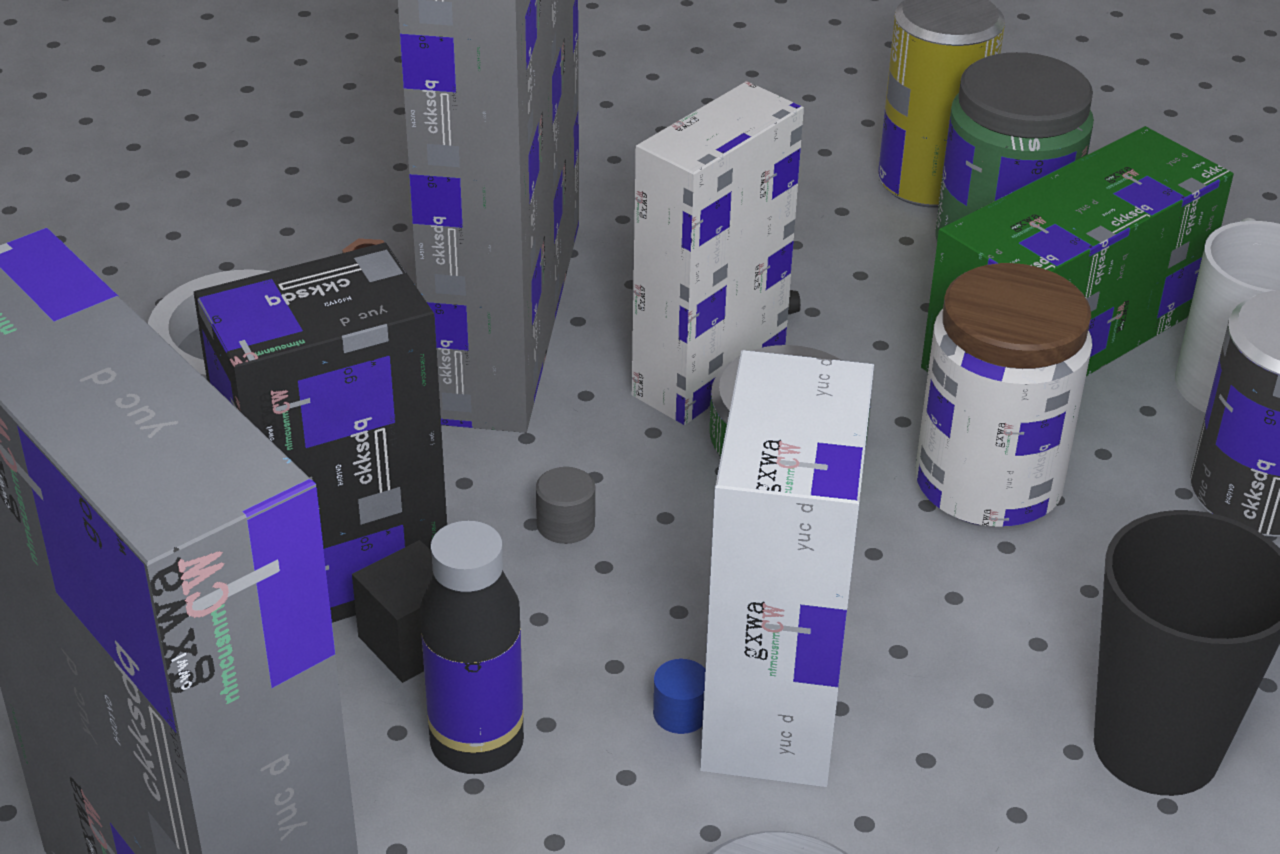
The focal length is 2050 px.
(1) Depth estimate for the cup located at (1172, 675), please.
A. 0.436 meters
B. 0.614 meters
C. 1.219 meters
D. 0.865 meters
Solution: D
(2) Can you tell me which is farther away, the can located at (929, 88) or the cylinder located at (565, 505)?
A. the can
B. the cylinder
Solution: A
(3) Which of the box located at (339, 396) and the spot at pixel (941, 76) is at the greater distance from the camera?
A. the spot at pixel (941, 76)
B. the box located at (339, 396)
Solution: A
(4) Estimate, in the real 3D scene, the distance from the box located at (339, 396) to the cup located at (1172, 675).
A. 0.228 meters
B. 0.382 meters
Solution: B
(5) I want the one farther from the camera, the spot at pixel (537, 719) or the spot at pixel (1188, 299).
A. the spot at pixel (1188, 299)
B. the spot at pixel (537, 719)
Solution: A
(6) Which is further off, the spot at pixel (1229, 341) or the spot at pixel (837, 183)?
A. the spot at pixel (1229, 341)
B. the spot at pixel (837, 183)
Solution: B
